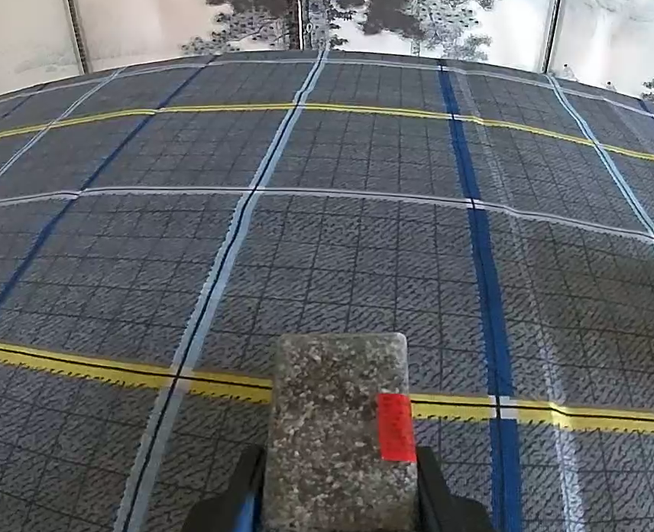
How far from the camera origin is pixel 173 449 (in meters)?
0.126

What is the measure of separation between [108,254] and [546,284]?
18.8 centimetres

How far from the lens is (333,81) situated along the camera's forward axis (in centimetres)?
34.5

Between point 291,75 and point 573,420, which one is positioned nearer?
point 573,420

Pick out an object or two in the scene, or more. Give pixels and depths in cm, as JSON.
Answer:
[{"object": "grey speckled snack bar", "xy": [338, 433], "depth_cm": 10.2}]

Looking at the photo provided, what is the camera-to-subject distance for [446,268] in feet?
0.600

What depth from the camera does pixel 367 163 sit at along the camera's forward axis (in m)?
0.246

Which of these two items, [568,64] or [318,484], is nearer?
[318,484]

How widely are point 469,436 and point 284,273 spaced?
9.3cm

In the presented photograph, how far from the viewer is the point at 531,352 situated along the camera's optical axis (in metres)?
0.151

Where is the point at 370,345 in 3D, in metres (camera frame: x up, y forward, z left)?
(-0.021, 0.122, -0.012)

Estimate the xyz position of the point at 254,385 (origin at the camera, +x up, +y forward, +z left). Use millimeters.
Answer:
(-37, 144, 23)

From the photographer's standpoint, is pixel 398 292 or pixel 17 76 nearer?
pixel 398 292

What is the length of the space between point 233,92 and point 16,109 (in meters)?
0.248

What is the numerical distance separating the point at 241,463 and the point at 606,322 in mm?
146

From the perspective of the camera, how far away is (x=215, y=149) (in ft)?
0.863

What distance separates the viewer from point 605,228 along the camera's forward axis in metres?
0.207

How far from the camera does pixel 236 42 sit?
829 millimetres
